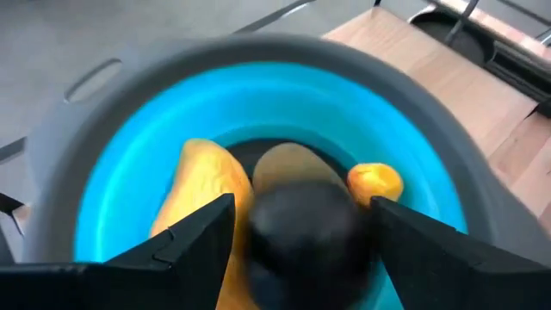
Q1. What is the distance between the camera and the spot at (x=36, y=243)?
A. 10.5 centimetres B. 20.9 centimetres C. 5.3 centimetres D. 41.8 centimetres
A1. A

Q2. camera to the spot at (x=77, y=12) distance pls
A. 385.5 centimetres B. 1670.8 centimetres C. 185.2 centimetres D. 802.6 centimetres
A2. C

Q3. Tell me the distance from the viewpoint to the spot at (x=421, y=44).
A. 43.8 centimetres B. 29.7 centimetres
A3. B

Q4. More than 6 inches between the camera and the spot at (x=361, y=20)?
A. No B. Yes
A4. B

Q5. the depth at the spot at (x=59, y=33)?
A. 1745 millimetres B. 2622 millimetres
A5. A

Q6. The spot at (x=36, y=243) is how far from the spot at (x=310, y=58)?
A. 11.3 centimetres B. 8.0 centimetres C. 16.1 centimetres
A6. C

